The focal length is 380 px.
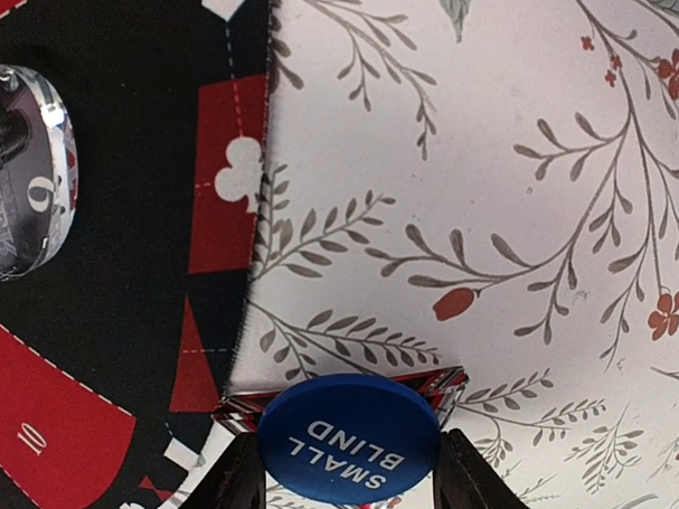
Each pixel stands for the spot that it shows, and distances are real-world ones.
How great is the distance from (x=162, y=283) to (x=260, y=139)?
43 millimetres

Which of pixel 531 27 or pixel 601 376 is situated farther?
pixel 601 376

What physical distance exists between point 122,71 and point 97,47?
0.035ft

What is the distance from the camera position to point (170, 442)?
105mm

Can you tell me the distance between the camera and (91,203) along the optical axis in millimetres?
81

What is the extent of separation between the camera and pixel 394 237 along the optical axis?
0.086 m

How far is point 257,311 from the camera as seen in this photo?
0.302 ft

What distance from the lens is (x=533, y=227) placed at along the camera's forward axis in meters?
0.084

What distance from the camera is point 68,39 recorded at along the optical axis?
6.8cm

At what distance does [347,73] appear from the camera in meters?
0.074

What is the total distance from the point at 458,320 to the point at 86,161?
101 millimetres

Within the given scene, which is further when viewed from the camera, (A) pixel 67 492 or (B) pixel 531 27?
(A) pixel 67 492

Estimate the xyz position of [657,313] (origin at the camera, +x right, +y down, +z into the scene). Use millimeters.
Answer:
(102, 19, 92)

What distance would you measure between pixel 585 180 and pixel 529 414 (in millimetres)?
72

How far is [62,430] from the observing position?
0.107m

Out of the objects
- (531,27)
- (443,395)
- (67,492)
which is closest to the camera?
(531,27)

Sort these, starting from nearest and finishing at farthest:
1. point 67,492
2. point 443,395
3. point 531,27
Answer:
point 531,27, point 443,395, point 67,492

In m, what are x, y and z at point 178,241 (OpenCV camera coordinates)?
(-0.038, -0.003, 0.084)

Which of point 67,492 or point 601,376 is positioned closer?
point 601,376

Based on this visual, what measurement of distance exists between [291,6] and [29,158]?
0.241ft

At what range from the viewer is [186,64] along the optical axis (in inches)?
2.83

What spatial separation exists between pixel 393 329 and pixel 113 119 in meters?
0.085

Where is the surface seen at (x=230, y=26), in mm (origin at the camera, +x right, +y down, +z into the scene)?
(-23, -49, 69)
